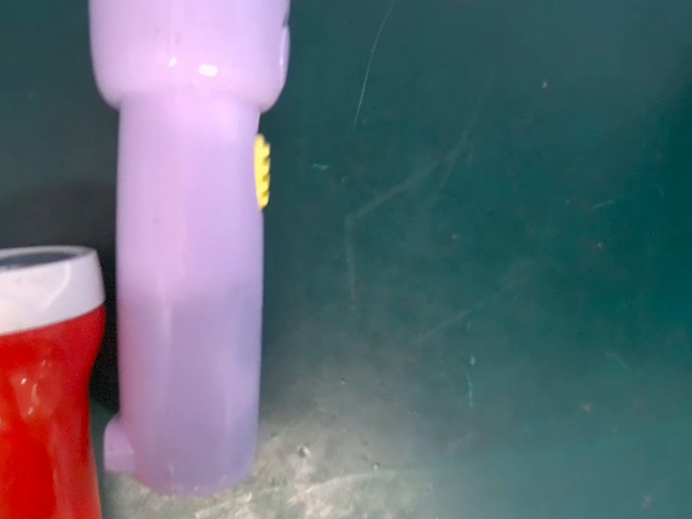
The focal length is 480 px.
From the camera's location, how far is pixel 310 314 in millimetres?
148

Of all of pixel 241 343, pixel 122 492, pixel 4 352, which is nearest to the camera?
pixel 4 352

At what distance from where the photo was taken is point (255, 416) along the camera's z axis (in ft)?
0.383

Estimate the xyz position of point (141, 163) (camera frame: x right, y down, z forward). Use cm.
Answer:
(-4.3, -1.9, 9.4)

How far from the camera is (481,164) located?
16.2 cm

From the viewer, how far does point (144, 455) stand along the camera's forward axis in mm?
101

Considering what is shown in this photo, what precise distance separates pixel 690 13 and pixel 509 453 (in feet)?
0.458

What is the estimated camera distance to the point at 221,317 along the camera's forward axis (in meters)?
0.103

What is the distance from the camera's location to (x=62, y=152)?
0.119m

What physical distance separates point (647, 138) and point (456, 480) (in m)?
0.118

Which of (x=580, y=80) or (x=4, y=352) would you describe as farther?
(x=580, y=80)

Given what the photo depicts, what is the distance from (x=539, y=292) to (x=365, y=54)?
0.292 ft

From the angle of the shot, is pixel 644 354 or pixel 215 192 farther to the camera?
pixel 644 354

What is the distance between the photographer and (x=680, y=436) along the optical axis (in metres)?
0.197

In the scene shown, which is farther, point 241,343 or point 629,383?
point 629,383

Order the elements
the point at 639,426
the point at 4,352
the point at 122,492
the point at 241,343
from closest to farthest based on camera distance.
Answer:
the point at 4,352 < the point at 241,343 < the point at 122,492 < the point at 639,426

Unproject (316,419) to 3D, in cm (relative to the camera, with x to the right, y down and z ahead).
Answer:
(-1.1, 4.7, 15.2)

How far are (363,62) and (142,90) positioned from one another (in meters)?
0.074

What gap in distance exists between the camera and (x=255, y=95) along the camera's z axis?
0.103 meters

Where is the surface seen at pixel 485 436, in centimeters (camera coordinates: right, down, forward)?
(4.2, 5.4, 17.2)

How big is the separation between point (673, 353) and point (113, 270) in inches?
7.27

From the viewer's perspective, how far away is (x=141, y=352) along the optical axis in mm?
99
